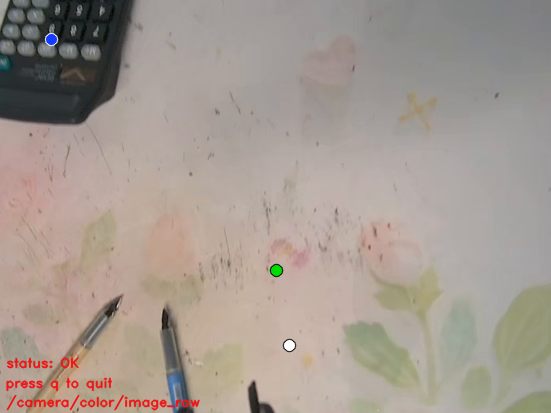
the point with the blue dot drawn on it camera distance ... 28 cm
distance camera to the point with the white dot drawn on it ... 26 cm
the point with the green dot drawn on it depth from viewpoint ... 27 cm
